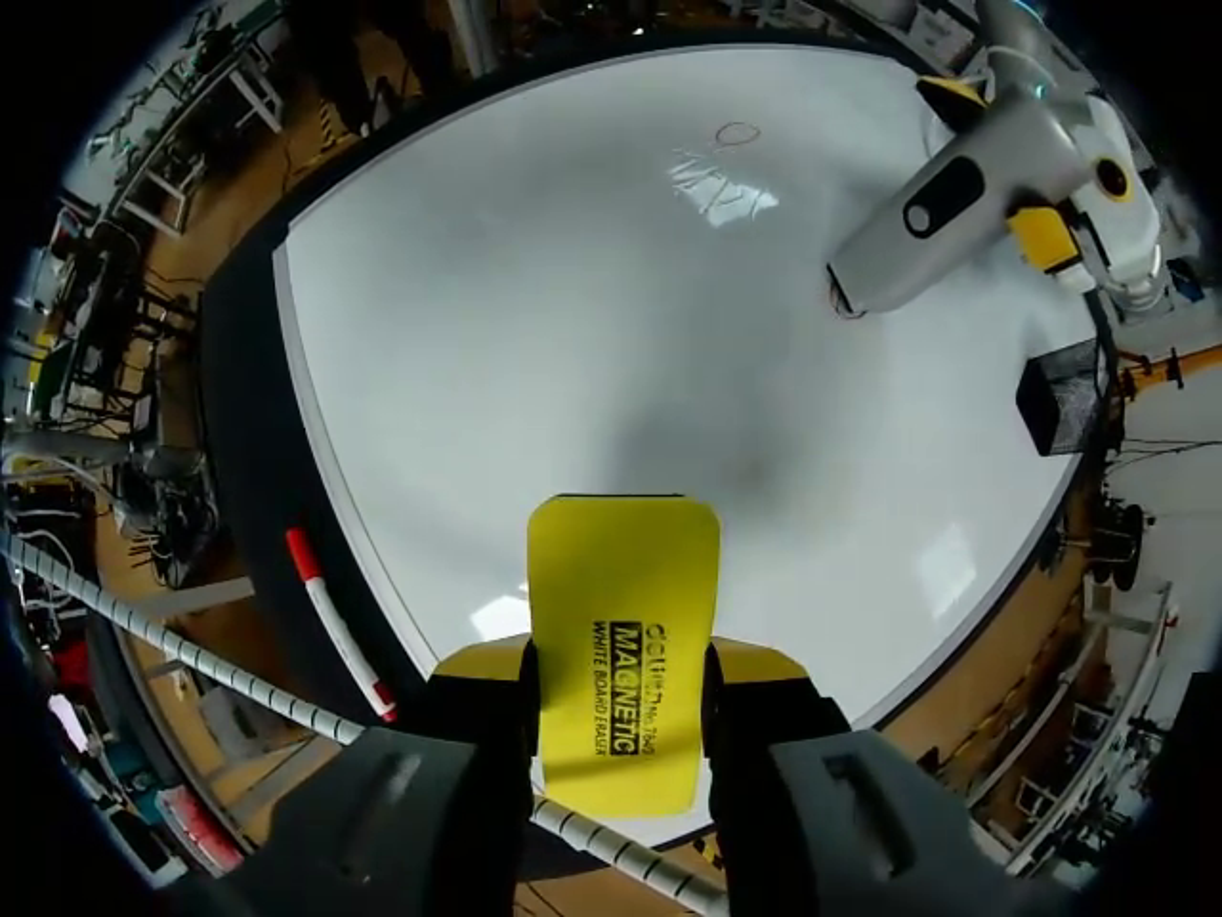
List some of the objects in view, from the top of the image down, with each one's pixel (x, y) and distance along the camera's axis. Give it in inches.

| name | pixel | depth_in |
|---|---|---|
| white board | [606, 277] | 8.5 |
| red and white marker | [382, 703] | 7.7 |

